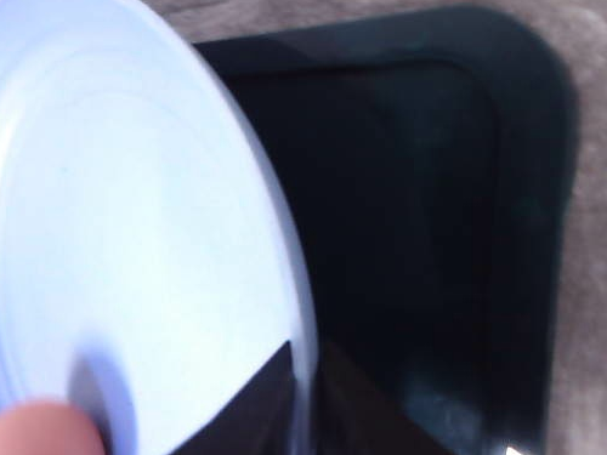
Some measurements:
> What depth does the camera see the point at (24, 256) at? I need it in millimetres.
About 210 mm
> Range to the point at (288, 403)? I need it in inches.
About 3.8 in
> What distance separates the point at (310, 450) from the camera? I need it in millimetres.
About 106 mm
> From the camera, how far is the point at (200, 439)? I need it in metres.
About 0.080 m
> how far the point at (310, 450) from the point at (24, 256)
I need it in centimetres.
About 15.2 cm
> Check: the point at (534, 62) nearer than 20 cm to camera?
Yes
